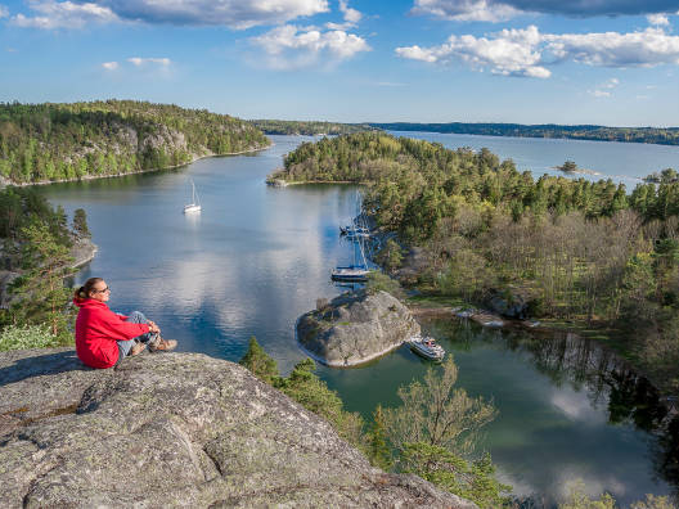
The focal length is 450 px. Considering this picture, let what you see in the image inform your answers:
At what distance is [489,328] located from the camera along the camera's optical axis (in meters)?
47.6

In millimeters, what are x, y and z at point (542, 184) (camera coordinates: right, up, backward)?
(33247, 11469, -72205)

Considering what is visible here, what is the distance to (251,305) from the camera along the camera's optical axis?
50.1m

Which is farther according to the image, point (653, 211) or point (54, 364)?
point (653, 211)

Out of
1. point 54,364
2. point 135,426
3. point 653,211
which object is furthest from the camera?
point 653,211

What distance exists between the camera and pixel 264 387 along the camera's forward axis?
7803 millimetres

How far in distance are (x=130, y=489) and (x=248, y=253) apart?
6610 cm

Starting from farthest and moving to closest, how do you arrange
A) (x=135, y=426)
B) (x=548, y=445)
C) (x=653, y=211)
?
1. (x=653, y=211)
2. (x=548, y=445)
3. (x=135, y=426)

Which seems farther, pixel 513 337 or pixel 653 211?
pixel 653 211

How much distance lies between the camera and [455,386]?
118 ft

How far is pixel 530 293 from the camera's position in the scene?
51.0 meters

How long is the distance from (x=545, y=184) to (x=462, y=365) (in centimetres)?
4867

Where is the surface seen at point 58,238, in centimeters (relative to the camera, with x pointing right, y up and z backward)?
(-3783, 215, -6113)

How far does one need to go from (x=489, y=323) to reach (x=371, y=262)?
26.7m

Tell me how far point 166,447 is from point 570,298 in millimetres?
51002

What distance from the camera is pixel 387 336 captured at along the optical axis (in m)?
42.2

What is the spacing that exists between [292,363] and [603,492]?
2389 cm

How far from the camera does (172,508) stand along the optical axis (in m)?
5.14

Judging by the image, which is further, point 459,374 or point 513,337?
point 513,337

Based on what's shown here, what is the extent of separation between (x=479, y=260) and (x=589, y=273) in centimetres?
1169

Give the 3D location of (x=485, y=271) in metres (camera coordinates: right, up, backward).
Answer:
(17.42, -2.08, -52.65)

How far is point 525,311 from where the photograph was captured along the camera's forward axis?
49397 mm

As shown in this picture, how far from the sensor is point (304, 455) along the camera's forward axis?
6.54m
